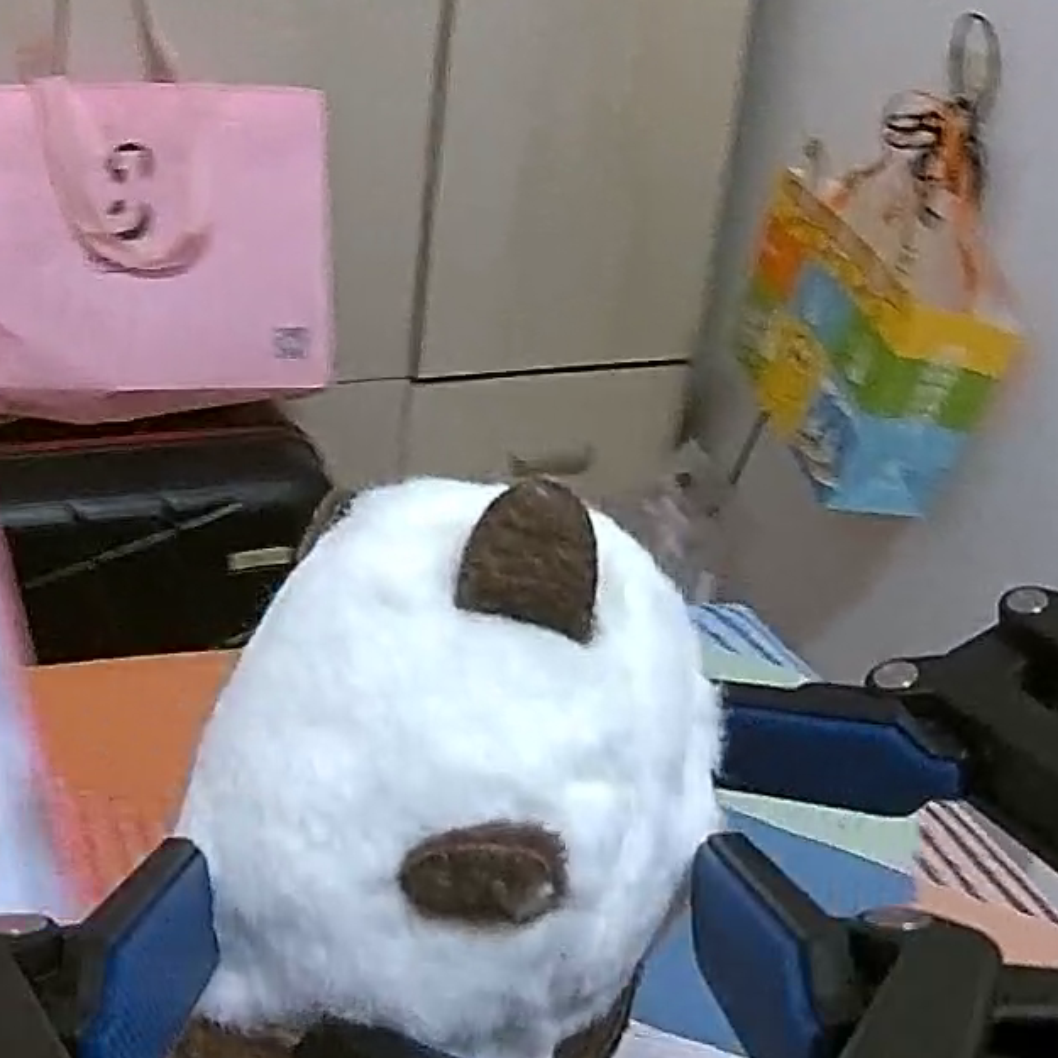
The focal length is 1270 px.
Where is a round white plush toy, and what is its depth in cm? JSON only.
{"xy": [459, 765], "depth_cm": 13.9}
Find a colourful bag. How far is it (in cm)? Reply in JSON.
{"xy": [879, 351], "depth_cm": 93.8}
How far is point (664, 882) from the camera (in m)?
0.144
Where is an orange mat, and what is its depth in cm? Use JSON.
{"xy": [126, 740], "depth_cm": 46.8}
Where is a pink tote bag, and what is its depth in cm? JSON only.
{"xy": [136, 244], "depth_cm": 94.1}
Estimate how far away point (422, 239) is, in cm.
117.1
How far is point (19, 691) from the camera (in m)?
0.319
